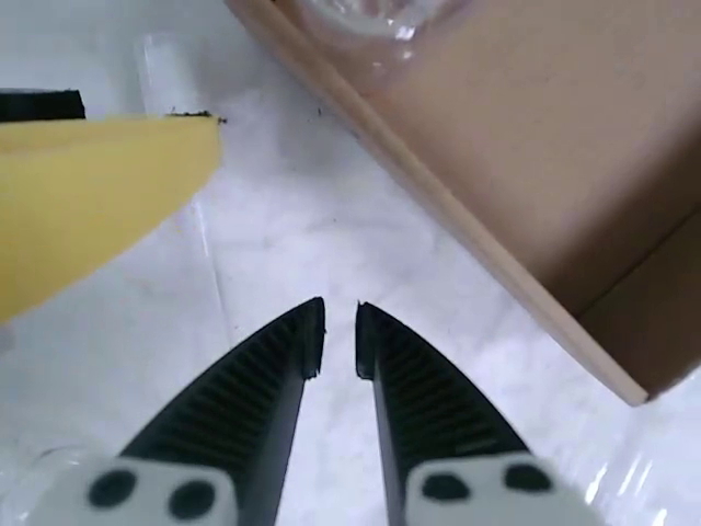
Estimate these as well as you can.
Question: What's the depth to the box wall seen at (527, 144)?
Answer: 17.9 centimeters

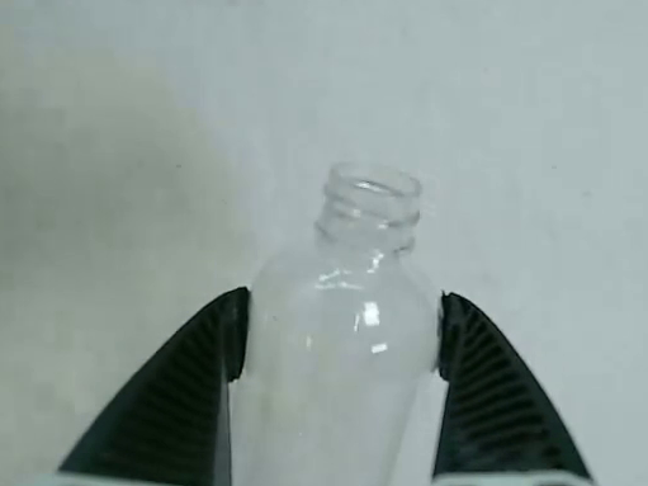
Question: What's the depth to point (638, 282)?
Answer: 24.5 centimeters

